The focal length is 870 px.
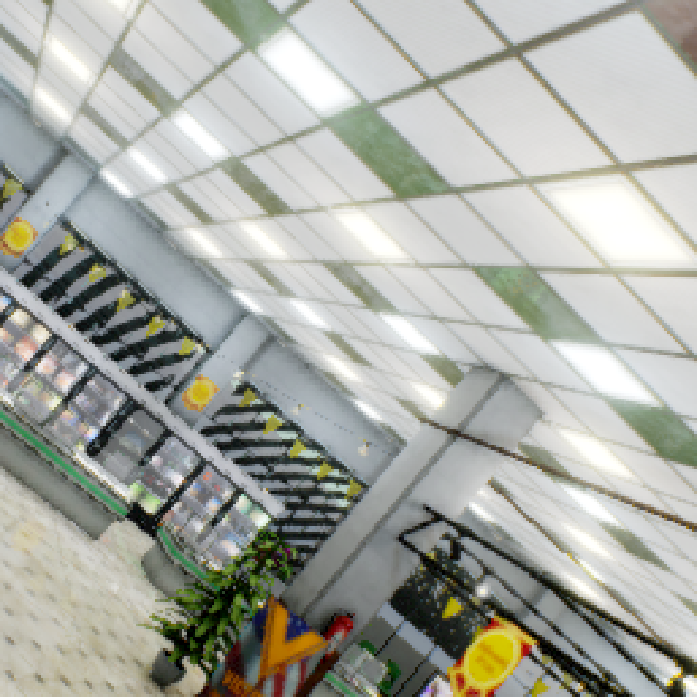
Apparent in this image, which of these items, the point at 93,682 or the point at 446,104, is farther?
the point at 93,682

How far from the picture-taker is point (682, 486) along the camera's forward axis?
30.4ft

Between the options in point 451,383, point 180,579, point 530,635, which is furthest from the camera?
point 180,579

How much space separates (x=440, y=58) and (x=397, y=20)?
1.10 feet

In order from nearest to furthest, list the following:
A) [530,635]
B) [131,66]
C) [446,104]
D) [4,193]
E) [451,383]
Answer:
[446,104]
[530,635]
[131,66]
[451,383]
[4,193]

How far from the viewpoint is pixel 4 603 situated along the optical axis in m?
7.57

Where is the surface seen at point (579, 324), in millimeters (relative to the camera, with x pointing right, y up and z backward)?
(1704, 182, -7435)

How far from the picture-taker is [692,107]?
173 inches

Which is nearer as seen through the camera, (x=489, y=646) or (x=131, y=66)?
(x=489, y=646)

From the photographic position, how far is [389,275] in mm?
9672

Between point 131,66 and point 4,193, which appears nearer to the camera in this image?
point 131,66

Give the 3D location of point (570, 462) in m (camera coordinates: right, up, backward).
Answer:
(2.51, -1.39, -11.29)

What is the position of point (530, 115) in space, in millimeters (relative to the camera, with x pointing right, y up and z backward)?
(948, 1307, -5274)

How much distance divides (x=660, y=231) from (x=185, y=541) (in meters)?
10.5

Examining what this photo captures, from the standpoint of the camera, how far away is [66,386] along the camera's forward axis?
54.8 feet

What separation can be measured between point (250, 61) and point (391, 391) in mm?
8873

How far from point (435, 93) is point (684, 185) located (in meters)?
1.58

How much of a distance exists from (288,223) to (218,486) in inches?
354

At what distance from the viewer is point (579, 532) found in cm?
1468

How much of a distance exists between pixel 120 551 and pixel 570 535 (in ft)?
24.2

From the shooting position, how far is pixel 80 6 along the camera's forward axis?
878 cm

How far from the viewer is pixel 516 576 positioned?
2249 cm

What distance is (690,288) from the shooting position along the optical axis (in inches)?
230
